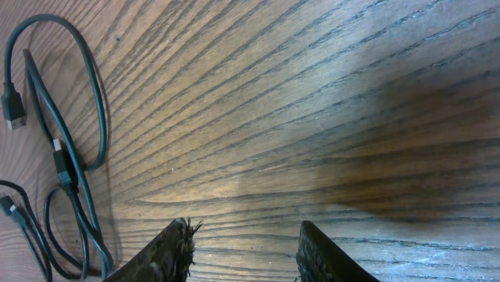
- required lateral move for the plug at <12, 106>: left
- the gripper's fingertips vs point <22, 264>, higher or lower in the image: higher
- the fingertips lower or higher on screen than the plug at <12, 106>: lower
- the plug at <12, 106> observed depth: 23 cm
